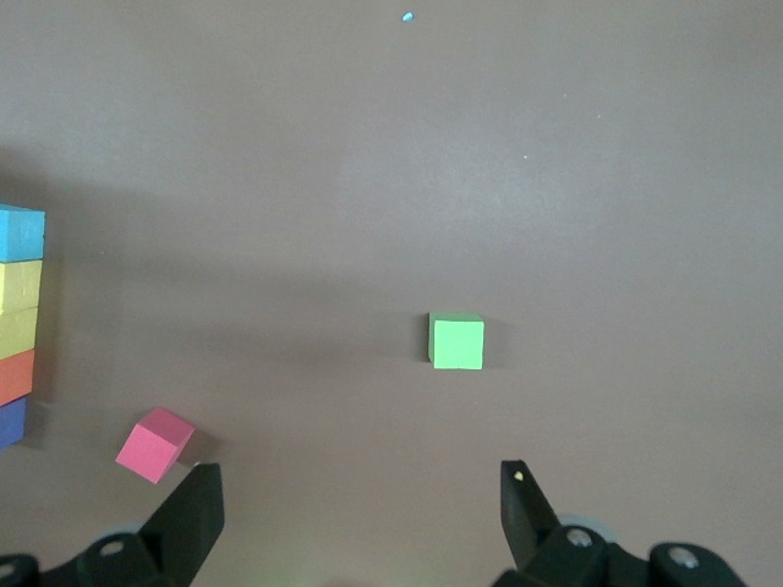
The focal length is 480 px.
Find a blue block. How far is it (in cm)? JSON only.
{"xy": [20, 223], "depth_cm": 57.0}
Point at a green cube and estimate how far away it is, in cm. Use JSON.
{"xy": [455, 333], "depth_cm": 56.8}
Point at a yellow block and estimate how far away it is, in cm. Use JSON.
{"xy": [20, 278], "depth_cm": 58.3}
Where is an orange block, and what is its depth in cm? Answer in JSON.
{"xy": [15, 367], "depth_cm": 60.7}
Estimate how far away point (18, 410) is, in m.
0.632
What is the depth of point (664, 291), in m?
0.617
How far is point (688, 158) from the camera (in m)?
0.591
